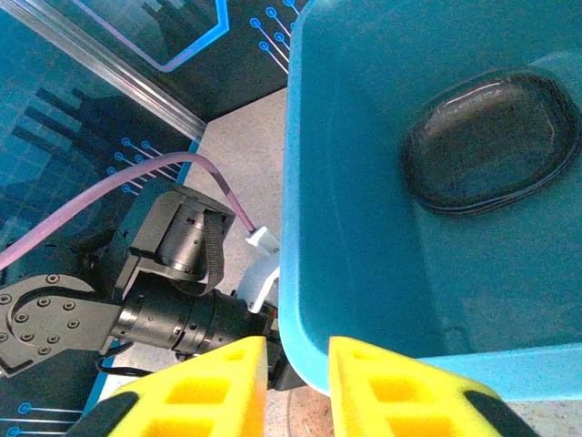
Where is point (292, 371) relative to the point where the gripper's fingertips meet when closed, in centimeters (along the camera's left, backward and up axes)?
(0.1, -20.8, -9.2)

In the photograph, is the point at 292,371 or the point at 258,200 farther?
the point at 258,200

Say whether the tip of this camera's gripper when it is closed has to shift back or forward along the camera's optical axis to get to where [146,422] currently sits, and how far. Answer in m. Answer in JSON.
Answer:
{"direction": "back", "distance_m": 0.036}

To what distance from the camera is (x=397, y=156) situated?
37.9 centimetres

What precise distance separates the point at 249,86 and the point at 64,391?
0.670m

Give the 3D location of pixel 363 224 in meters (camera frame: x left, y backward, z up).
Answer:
(-0.053, -0.264, -0.002)

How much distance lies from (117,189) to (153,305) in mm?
567

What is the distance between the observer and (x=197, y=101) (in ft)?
2.594

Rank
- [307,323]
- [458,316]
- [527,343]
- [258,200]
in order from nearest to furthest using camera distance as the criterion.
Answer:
[307,323] < [527,343] < [458,316] < [258,200]

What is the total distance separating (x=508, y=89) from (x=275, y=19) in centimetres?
36.9

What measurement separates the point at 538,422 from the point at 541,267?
0.110 metres

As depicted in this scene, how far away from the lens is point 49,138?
65.4cm

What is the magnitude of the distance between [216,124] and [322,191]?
24.75 inches

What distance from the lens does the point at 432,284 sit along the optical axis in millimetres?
318

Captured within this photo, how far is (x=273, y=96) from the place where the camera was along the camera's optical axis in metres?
0.684

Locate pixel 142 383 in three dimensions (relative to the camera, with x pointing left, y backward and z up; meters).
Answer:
(0.028, -0.067, -0.030)

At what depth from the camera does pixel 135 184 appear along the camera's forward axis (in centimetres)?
76.3

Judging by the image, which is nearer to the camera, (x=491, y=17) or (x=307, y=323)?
(x=307, y=323)

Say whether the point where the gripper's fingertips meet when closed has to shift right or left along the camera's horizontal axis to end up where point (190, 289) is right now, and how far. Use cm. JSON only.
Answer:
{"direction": "left", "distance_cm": 7.7}

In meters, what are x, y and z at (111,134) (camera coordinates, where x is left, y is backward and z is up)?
(0.376, -0.736, 0.183)

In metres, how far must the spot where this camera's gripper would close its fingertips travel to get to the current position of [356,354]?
0.019

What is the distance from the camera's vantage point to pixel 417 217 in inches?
13.95

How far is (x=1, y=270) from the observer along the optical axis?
8.34 inches

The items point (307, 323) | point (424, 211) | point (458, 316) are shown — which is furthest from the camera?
point (424, 211)

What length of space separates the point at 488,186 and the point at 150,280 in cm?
29.1

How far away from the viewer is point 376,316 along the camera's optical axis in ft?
0.739
